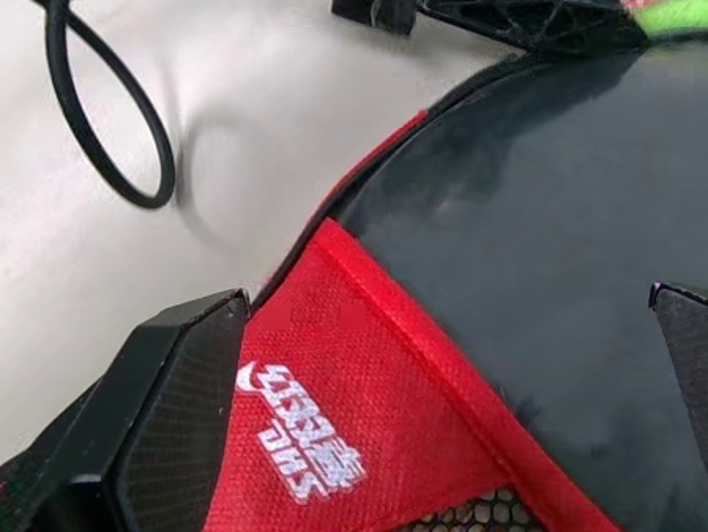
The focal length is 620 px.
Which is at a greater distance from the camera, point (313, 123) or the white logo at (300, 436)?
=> point (313, 123)
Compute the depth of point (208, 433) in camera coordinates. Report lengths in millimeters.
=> 84 mm
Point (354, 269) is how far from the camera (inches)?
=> 6.5 in
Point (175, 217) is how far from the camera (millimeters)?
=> 231 mm
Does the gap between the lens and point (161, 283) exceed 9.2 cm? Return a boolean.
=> true
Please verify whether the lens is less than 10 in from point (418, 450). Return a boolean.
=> true
